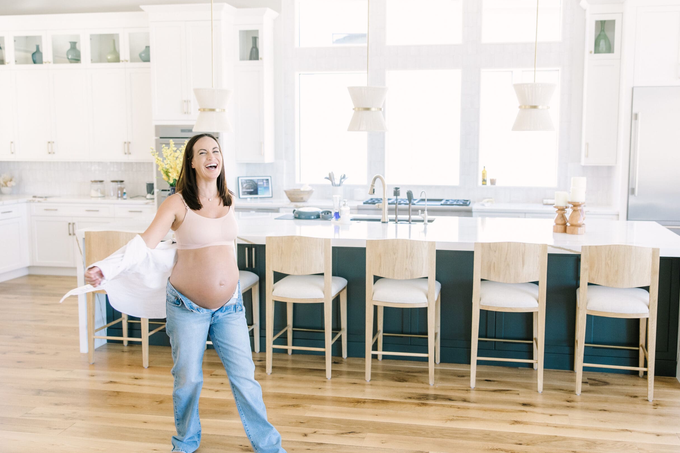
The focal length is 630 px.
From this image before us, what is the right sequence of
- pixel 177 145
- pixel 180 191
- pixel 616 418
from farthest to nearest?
pixel 177 145, pixel 616 418, pixel 180 191

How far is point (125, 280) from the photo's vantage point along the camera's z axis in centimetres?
298

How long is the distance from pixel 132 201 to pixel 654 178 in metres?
5.28

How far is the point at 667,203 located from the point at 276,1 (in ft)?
14.8

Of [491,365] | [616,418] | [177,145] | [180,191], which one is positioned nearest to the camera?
[180,191]

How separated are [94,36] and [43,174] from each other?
183cm

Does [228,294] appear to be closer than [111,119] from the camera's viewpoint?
Yes

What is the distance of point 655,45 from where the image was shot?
5.84 metres

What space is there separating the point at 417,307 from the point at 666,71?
12.5 ft

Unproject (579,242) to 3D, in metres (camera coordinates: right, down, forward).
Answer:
(1.47, 0.10, 3.87)

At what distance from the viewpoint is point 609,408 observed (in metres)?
3.52

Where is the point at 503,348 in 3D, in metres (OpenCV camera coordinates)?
(1.09, 0.81, 4.19)

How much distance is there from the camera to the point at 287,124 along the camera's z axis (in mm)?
7206

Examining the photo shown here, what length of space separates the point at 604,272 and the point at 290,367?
6.75ft

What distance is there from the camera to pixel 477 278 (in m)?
3.75

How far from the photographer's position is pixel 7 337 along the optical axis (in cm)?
491

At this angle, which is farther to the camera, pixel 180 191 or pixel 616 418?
pixel 616 418

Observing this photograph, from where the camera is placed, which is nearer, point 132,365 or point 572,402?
point 572,402

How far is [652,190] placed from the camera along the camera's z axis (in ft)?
19.3

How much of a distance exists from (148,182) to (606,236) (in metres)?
5.02

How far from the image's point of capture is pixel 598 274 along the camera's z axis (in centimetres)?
363

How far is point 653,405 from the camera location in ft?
11.7

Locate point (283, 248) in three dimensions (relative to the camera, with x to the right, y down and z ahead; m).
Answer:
(-0.35, 0.14, 3.91)
